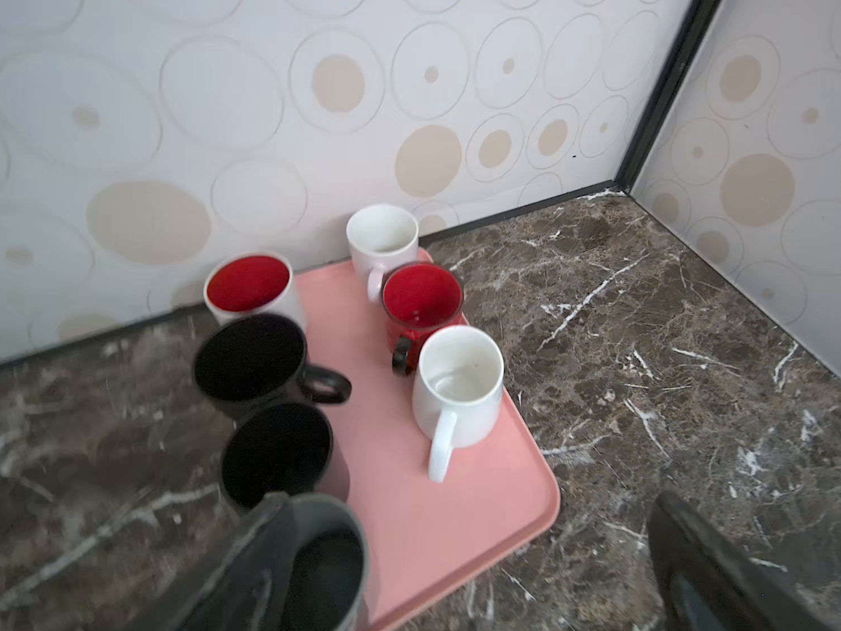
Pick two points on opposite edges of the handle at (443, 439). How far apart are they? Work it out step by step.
Actual size ≈ 6.4 cm
Opposite edges: (435, 481), (449, 409)
Apparent size = sqrt((449 - 435)^2 + (481 - 409)^2) = 73 px
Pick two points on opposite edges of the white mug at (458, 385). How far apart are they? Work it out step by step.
Actual size ≈ 12.5 cm
Opposite edges: (451, 455), (465, 325)
Apparent size = sqrt((465 - 451)^2 + (455 - 325)^2) = 131 px
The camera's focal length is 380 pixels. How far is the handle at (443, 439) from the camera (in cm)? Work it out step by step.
Depth = focal length * actual size / apparent size = 380 * 6.4 / 73 = 33.3 cm
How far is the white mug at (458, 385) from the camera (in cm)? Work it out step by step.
Depth = focal length * actual size / apparent size = 380 * 12.5 / 131 = 36.3 cm
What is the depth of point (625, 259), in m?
0.60
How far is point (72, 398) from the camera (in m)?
0.39
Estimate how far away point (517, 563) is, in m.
0.34
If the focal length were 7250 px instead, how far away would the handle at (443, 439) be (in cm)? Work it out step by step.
Depth = focal length * actual size / apparent size = 7250 * 6.4 / 73 = 635.6 cm
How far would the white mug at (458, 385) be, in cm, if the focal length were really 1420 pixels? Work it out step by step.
Depth = focal length * actual size / apparent size = 1420 * 12.5 / 131 = 135.5 cm
